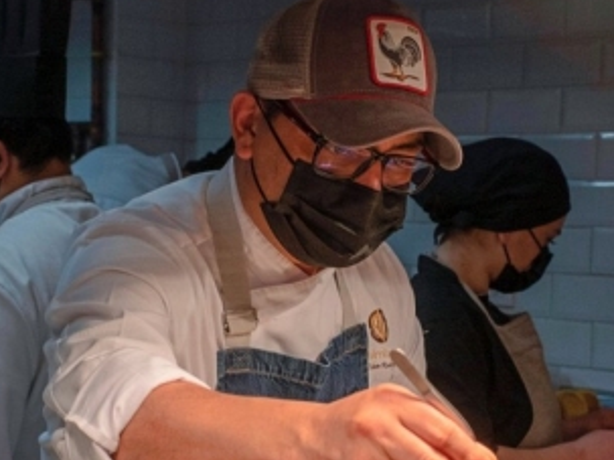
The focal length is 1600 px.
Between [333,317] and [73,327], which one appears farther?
[333,317]

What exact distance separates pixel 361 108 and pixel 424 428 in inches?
32.0

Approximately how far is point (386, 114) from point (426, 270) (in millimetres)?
1778

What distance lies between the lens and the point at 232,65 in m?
6.11

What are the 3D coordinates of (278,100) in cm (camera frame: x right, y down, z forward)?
(-4, -19, 242)

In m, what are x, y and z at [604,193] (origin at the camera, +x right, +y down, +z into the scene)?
(0.94, -0.12, 5.04)

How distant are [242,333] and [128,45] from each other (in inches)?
146

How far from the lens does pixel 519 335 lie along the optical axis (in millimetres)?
4219

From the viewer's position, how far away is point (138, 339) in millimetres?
2187

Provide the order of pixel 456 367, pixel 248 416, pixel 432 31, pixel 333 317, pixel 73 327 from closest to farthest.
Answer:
pixel 248 416, pixel 73 327, pixel 333 317, pixel 456 367, pixel 432 31

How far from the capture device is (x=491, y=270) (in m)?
4.14

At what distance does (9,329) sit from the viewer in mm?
3145

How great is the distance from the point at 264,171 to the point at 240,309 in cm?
22

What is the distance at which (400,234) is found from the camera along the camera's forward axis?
5.59 meters

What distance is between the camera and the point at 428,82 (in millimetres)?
2463

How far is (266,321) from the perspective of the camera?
2524 millimetres

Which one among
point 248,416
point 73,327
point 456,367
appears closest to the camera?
point 248,416

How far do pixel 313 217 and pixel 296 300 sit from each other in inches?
7.6

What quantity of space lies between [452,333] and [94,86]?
2.52 m

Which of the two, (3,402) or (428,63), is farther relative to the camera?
(3,402)

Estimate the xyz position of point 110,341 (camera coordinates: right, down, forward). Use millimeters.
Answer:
(-259, 147, 2126)

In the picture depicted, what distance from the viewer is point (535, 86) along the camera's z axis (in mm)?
5215

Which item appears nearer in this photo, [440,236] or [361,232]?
[361,232]
